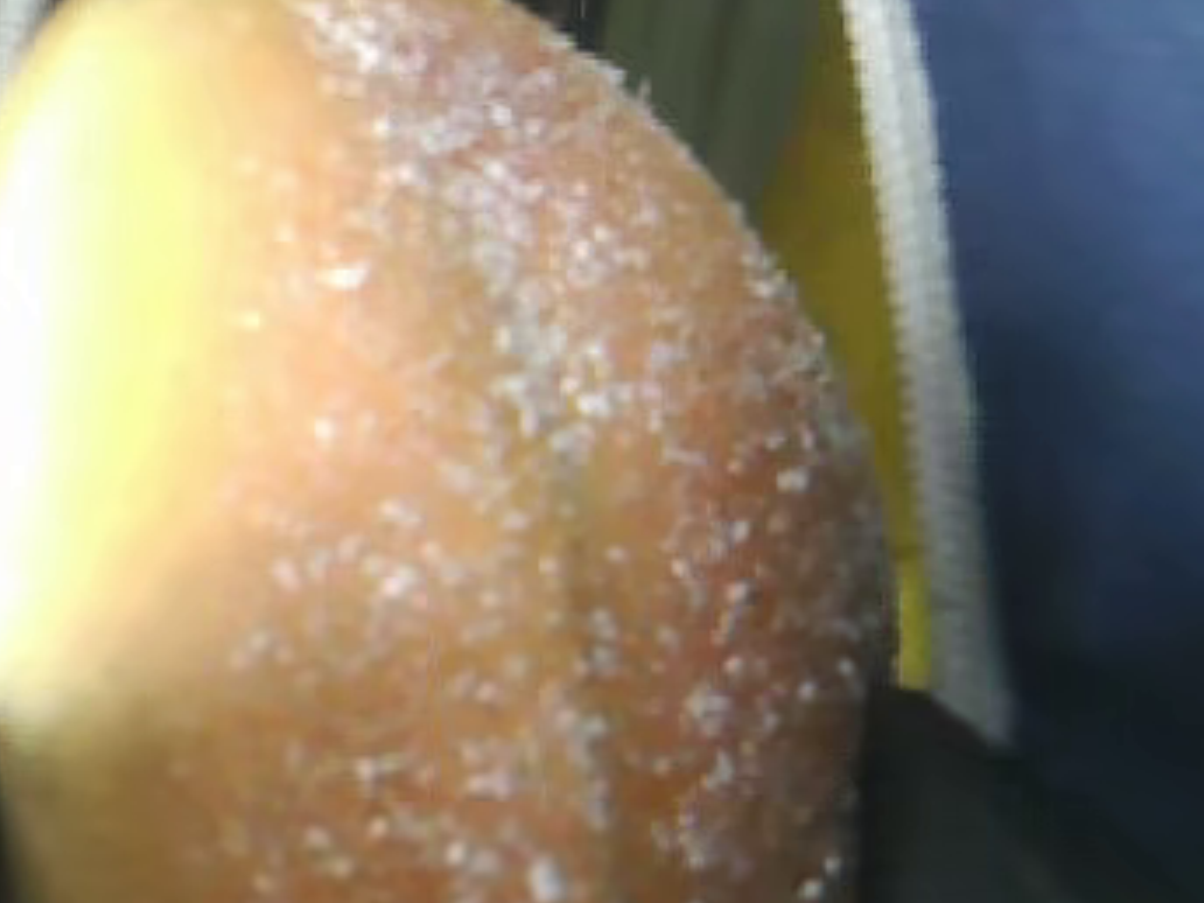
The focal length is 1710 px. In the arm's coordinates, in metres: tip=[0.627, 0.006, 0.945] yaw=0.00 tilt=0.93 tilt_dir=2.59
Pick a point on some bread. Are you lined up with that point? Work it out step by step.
Bread: at (397, 631)
Spot straight below the gripper: (418, 818)
Offset right in the picture: about 0.018 m
Offset up in the picture: about 0.015 m
Picture right, in the arm's axes = (cos(yaw), sin(yaw)) = (cos(0.00), sin(0.00)) = (1.000, 0.000)
Picture up, in the arm's axes = (-sin(yaw), cos(yaw)) = (0.000, 1.000)
Move = offset right * picture right + offset up * picture up = 0.018 * (1.000, 0.000) + 0.015 * (0.000, 1.000) = (0.018, 0.015) m
Target = tip + move = (0.627, 0.006) + (0.018, 0.015) = (0.645, 0.021) m
Length of the move = sqrt(0.018^2 + 0.015^2) = 0.023 m
Lined up (within 0.02 m)? 0.023 >= 0.02, so no
